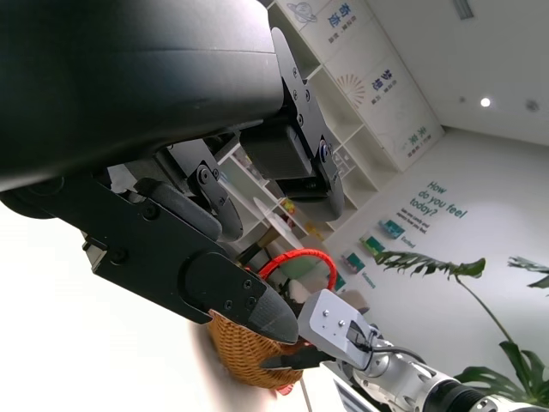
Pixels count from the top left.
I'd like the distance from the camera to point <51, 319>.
About 1.1 ft.
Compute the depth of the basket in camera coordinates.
It's about 1.5 ft away.
